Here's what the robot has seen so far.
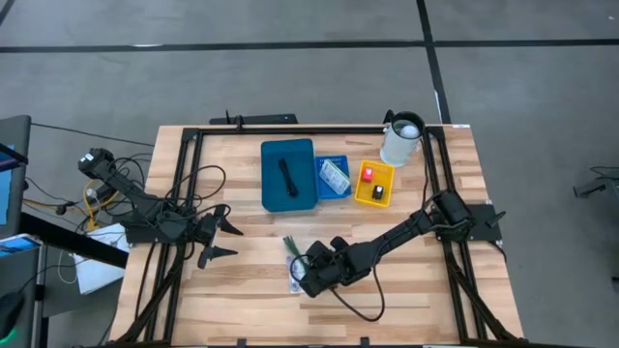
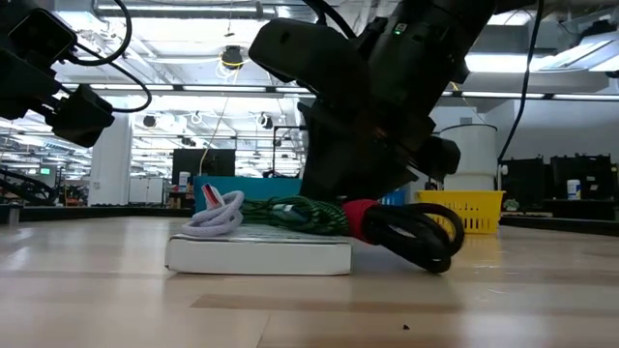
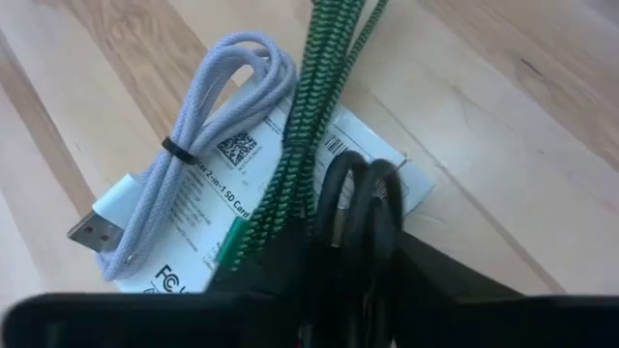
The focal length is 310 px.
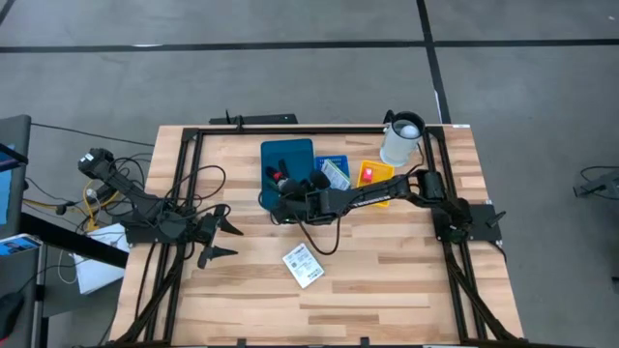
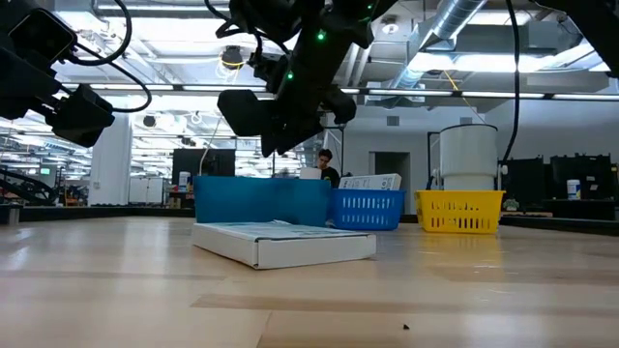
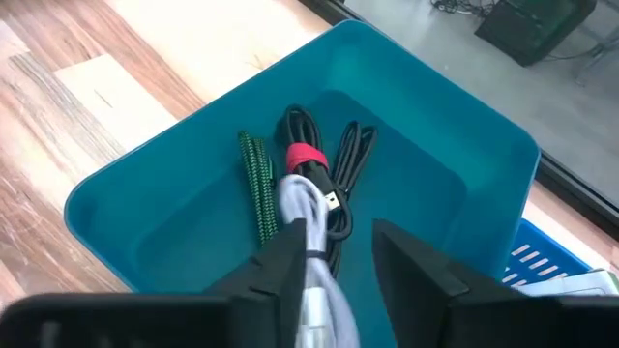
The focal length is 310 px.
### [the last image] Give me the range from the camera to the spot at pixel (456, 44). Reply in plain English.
In camera coordinates, the spot at pixel (456, 44) has a depth of 224.7 centimeters.

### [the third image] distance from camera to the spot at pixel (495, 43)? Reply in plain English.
The image puts the spot at pixel (495, 43) at a depth of 12.6 centimeters.

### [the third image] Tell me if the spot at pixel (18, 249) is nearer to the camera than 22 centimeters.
yes

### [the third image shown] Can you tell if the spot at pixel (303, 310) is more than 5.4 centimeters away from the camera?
yes

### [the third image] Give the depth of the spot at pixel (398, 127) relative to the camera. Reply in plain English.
The spot at pixel (398, 127) has a depth from the camera of 12.7 centimeters.

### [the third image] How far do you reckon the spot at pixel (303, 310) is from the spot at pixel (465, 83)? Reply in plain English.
The actual distance between the spot at pixel (303, 310) and the spot at pixel (465, 83) is close to 10.5 centimeters.

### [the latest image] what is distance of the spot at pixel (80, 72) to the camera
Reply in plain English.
The camera's distance to the spot at pixel (80, 72) comes out to 24.2 centimeters.

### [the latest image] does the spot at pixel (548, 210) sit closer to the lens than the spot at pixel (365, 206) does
no

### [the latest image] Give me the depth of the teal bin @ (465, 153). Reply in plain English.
The camera depth at the teal bin @ (465, 153) is 27.7 centimeters.

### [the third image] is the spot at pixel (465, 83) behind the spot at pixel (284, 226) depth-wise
yes

